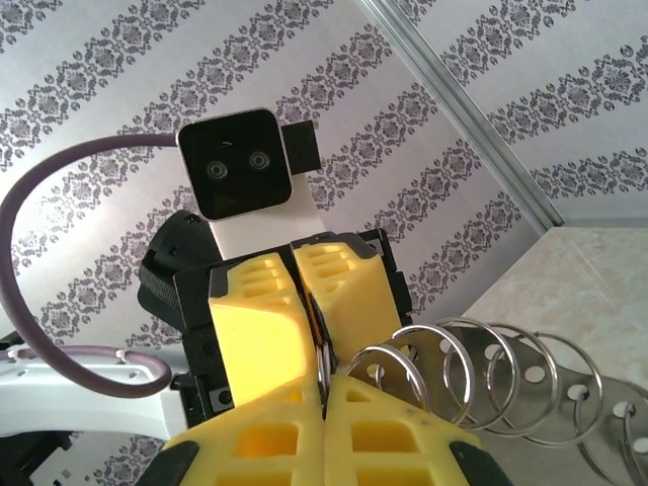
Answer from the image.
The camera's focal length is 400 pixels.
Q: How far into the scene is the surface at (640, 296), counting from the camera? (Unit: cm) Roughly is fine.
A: about 47 centimeters
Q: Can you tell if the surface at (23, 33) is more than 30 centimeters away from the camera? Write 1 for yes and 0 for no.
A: 1
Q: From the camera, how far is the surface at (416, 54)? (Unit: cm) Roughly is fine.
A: about 71 centimeters
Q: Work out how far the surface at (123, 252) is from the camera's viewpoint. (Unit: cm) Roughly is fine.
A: about 69 centimeters
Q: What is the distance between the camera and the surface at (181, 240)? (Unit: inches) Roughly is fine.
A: about 10 inches
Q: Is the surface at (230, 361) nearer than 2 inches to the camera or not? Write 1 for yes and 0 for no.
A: 0
